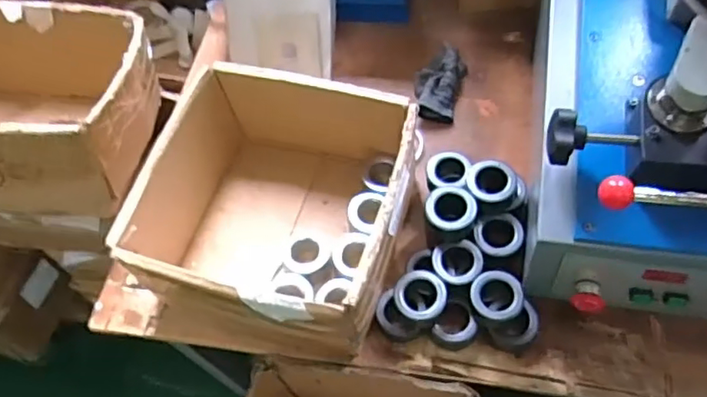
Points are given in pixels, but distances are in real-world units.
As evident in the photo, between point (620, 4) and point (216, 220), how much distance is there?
647 mm

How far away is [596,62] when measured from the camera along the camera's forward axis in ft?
2.41

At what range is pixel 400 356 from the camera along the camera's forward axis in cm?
78.8

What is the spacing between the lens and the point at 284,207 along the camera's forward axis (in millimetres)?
921

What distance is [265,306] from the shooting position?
68.2cm

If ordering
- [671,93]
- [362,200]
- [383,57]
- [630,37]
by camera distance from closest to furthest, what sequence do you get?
[671,93], [630,37], [362,200], [383,57]

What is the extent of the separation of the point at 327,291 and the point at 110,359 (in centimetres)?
93.5

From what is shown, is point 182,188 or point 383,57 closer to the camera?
point 182,188

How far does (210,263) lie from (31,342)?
722 mm

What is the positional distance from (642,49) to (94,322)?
2.713ft

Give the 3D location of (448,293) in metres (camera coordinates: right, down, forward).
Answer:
(0.126, 0.126, 0.781)

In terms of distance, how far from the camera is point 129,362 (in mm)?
1509

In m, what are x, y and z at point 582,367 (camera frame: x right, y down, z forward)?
(0.299, 0.220, 0.759)

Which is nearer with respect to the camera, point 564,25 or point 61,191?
point 564,25

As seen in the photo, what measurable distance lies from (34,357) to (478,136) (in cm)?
109.8

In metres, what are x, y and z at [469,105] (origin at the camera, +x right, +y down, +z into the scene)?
(0.194, -0.155, 0.981)

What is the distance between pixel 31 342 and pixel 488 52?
1.15 meters

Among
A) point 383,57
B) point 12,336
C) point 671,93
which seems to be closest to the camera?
point 671,93

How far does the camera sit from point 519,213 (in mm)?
850

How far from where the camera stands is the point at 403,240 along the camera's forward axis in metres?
0.87

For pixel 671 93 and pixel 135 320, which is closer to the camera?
pixel 671 93

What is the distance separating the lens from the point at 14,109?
1.07m

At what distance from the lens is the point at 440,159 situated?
860 mm
